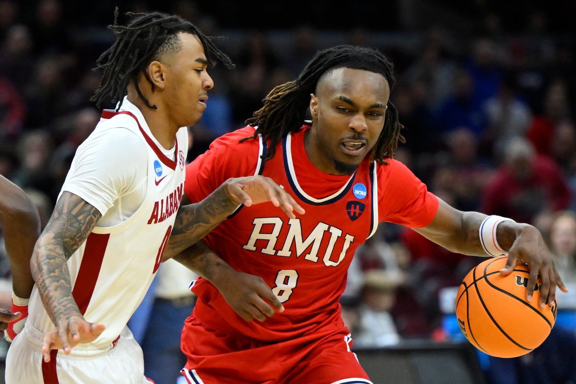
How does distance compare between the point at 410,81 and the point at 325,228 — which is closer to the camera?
the point at 325,228

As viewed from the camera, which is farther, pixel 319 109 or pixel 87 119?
pixel 87 119

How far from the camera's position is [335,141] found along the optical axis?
6.27 meters

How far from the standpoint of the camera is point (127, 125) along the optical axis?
539cm

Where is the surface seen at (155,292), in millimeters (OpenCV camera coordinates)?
(-1006, 761, 11125)

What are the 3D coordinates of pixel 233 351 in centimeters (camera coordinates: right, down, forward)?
(-24, 71, 657)

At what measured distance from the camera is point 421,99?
61.5 ft

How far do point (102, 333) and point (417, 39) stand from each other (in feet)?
53.5

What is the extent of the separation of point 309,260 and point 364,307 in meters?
6.42

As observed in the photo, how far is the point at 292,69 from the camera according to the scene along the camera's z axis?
19234 millimetres

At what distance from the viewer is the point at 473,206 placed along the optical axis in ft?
52.6

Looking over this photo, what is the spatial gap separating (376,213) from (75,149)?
7104mm

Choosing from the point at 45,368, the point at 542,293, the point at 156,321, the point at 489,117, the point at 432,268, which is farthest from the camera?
the point at 489,117

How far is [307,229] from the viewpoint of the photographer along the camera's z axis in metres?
6.46

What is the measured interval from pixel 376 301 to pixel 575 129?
6.89 m

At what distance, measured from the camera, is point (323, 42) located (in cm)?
2034

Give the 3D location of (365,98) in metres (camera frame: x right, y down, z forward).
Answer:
(0.33, -0.40, 6.16)

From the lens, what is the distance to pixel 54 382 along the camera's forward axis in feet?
17.4

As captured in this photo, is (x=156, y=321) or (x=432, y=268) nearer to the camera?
(x=156, y=321)

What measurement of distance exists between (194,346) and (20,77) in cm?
1024

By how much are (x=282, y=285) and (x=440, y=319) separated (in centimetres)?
722

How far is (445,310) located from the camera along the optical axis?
12.5 m

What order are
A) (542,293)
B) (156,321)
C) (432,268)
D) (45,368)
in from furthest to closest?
1. (432,268)
2. (156,321)
3. (542,293)
4. (45,368)
